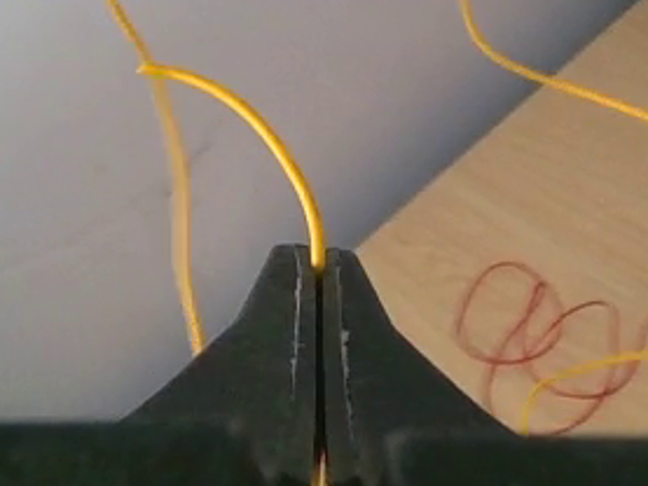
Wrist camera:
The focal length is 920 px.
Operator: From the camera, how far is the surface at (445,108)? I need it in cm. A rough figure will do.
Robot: 85 centimetres.
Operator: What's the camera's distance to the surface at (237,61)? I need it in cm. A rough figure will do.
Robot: The camera is 75 centimetres from the surface at (237,61).
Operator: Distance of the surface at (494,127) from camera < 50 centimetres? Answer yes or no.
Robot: No.
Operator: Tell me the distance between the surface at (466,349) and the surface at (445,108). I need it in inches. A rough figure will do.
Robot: approx 11 inches
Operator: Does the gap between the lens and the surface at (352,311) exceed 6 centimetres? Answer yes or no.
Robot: Yes.
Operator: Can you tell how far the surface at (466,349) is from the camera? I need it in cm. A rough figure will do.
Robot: It's about 65 centimetres away.
